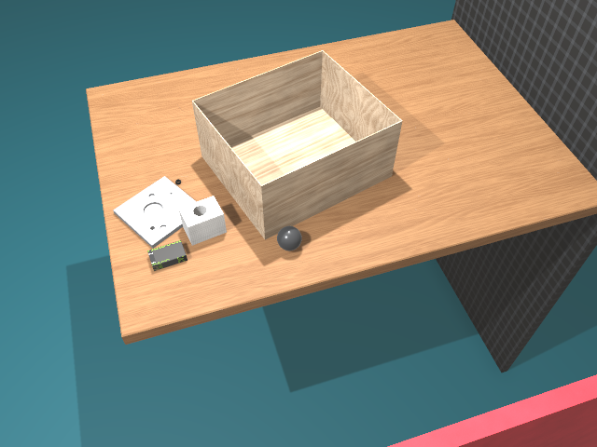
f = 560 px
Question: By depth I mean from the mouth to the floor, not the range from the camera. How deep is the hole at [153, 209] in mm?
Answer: 5 mm

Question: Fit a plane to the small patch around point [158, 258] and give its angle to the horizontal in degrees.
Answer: 1°

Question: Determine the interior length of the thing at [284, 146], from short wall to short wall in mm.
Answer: 281 mm

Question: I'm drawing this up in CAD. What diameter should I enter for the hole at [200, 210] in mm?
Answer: 23 mm

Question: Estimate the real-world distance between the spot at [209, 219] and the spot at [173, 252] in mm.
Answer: 84 mm

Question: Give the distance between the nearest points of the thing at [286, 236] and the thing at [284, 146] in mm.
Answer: 12 mm

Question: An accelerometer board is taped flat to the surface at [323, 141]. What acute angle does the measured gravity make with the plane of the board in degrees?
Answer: 90°

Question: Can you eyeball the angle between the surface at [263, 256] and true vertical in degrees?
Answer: 90°

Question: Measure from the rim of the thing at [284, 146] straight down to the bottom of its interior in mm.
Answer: 139 mm

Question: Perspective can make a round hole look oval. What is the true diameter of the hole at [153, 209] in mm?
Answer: 35 mm

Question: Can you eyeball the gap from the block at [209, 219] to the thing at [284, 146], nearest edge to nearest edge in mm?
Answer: 44 mm

